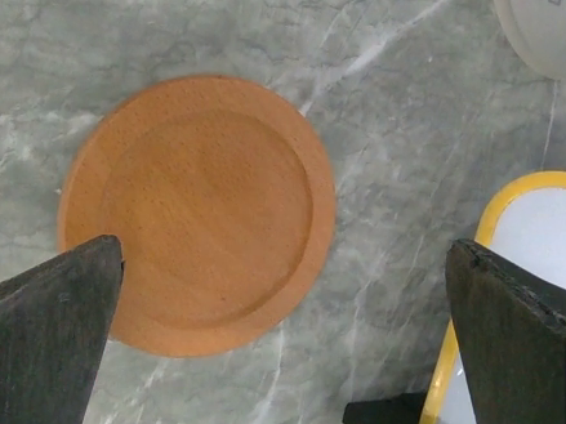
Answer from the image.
Between the surface at <473, 59> and the surface at <155, 357>, the object deeper in the scene is the surface at <473, 59>.
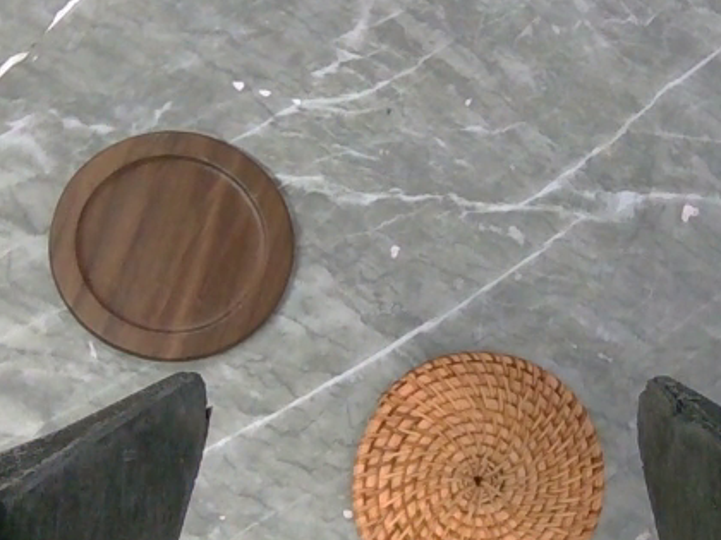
Between the surface at <678, 523> and the surface at <558, 114>, the object deeper in the scene is the surface at <558, 114>.
